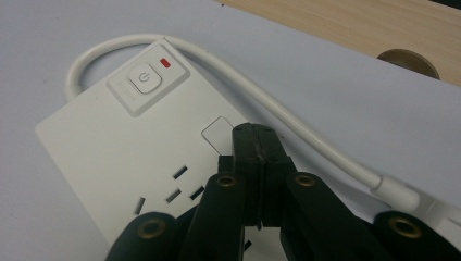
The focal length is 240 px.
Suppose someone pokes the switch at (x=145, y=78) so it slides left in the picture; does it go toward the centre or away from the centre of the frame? away from the centre
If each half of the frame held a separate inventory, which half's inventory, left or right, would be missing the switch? right
